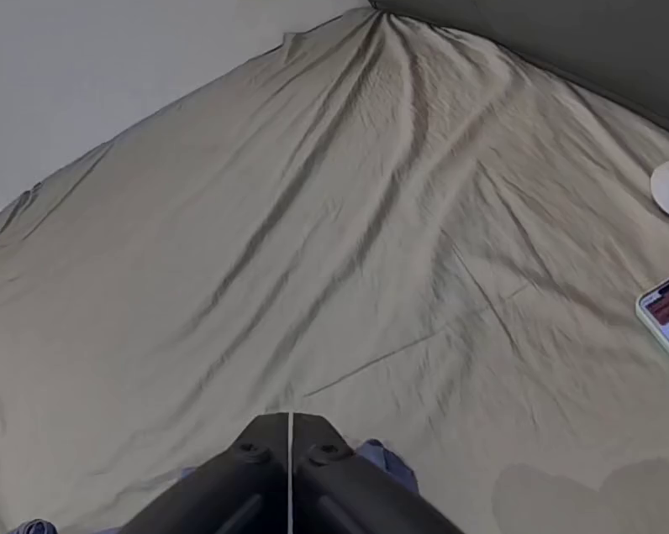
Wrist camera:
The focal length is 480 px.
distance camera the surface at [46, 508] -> About 0.419 meters
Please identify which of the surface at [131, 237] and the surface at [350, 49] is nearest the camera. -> The surface at [131, 237]
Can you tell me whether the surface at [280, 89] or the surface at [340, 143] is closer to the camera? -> The surface at [340, 143]
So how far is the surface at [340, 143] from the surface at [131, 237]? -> About 0.404 meters
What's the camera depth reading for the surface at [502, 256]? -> About 0.432 meters
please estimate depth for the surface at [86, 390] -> About 0.537 meters
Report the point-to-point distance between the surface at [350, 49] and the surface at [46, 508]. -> About 1.048 meters
